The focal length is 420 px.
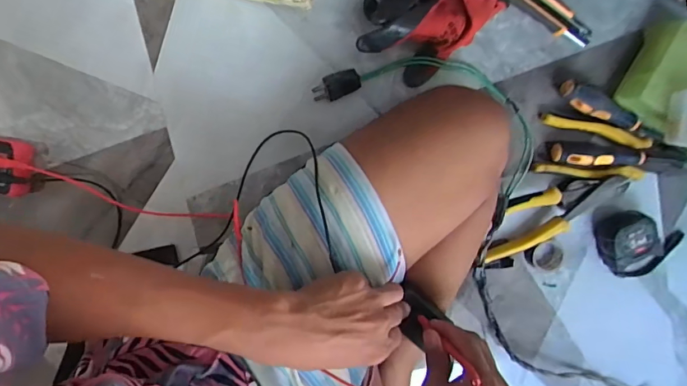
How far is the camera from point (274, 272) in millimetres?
383

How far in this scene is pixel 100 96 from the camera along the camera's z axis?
0.457 meters

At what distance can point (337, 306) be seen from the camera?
1.101 feet

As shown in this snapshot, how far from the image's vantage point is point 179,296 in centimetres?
28.5

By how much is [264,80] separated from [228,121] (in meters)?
0.063

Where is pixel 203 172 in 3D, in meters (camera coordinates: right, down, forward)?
(-0.166, -0.024, 0.488)

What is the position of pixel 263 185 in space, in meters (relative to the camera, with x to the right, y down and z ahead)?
(-0.097, -0.009, 0.499)

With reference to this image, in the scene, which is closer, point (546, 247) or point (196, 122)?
point (196, 122)

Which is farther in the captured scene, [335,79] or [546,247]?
[546,247]

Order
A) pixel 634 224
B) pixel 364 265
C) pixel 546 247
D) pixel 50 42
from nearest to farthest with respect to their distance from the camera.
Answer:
pixel 364 265
pixel 50 42
pixel 634 224
pixel 546 247

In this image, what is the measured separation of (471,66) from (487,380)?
34.2 cm

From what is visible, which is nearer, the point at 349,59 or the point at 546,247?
the point at 349,59

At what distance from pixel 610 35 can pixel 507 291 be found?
1.119ft

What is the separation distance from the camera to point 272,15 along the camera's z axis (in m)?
0.466

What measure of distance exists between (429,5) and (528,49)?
14.6cm

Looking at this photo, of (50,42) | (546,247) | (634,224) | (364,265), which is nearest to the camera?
(364,265)

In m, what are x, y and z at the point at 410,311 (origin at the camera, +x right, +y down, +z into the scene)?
(0.067, 0.120, 0.433)

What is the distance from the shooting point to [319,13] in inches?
18.51

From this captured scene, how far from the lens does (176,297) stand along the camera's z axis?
0.933 feet

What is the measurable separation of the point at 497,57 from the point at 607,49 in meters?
0.127

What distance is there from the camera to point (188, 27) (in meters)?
0.461

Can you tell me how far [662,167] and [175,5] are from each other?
1.972 feet

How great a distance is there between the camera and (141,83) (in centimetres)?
46.2
